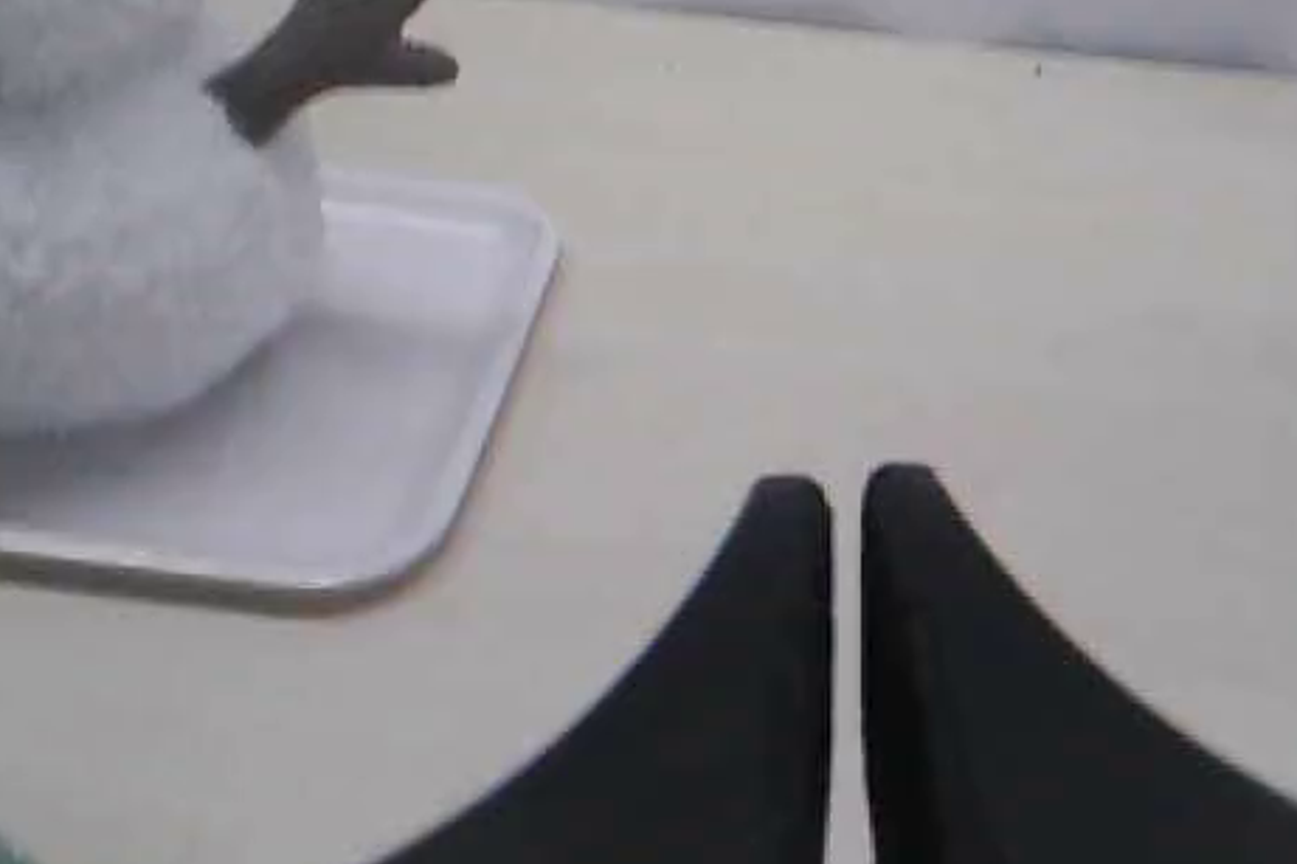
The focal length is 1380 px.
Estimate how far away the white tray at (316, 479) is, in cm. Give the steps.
Actual span ≈ 17.9 cm
Opposite edges: (31, 578), (552, 267)
Span in the image = sqrt((552 - 31)^2 + (578 - 267)^2) = 607 px
Depth = focal length * actual span / span in the image = 1380 * 17.9 / 607 = 40.7 cm
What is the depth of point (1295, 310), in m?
0.51
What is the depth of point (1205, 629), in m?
0.37
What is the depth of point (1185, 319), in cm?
49.4
